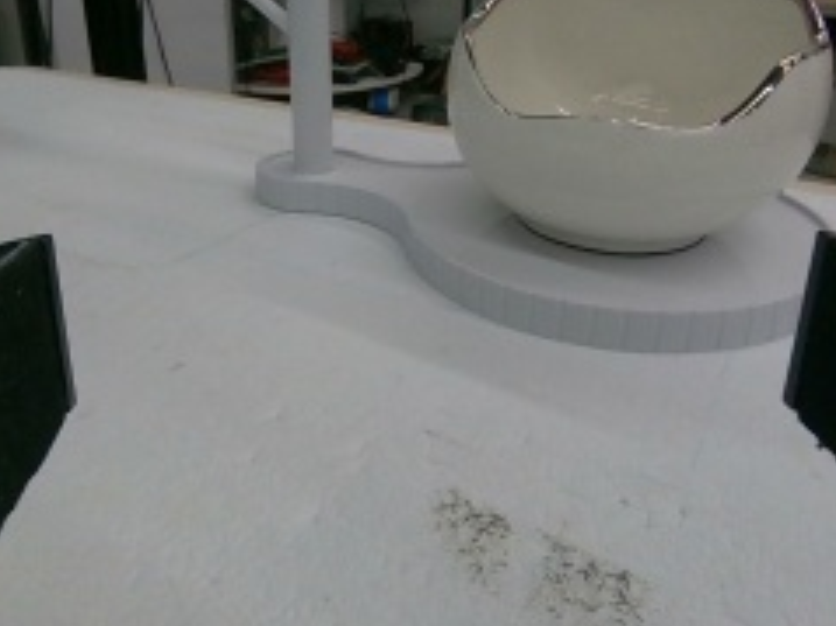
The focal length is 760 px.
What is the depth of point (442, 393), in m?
0.228
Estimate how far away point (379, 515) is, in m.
0.184
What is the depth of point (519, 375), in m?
0.236
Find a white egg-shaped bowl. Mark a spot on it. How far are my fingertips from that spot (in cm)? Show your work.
Where the fingertips would meet: at (405, 277), depth ≈ 11.2 cm
White egg-shaped bowl: at (638, 85), depth ≈ 31.5 cm
Forward = object depth - fingertip depth = 31.5 - 11.2 = 20.3 cm
Right of the fingertips ≈ 11.3 cm
Down from the fingertips ≈ -6.8 cm
Distance = √(forward² + right² + down²) = √(20.3² + 11.3² + (-6.8)²) = 24.2 cm
